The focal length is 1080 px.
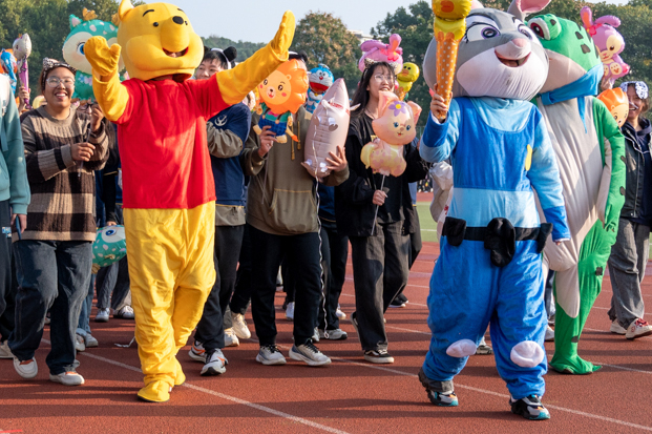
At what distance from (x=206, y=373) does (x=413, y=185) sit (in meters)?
2.22

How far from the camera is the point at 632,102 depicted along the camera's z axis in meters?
10.1

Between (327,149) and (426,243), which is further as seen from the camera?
(426,243)

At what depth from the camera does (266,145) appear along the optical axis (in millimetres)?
7432

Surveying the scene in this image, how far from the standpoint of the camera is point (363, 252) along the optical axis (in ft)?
25.6

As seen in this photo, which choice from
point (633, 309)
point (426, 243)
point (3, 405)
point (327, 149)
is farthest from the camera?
point (426, 243)

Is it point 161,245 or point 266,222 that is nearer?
point 161,245

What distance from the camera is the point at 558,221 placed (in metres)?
6.46

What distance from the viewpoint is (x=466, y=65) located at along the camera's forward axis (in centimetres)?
631

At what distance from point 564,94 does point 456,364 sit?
201cm

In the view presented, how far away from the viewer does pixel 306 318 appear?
772 centimetres

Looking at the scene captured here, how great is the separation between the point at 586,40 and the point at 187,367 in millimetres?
3560

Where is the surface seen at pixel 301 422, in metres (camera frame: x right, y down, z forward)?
(-0.14, 1.12, 6.01)

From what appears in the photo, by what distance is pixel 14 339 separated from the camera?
23.1 feet

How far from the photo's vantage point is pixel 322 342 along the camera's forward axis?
894 cm

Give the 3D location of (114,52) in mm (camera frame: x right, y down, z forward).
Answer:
(-1183, -922, 5925)

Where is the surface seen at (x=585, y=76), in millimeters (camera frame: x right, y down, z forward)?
(1685, -924, 7138)

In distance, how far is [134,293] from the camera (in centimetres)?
643

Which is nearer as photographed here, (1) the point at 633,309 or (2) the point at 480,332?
(2) the point at 480,332

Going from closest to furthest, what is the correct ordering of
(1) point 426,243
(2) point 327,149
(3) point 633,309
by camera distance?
(2) point 327,149
(3) point 633,309
(1) point 426,243

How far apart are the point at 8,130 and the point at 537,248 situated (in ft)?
10.2

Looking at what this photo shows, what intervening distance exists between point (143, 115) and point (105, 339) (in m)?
3.12

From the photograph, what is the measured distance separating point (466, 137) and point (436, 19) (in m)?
0.70
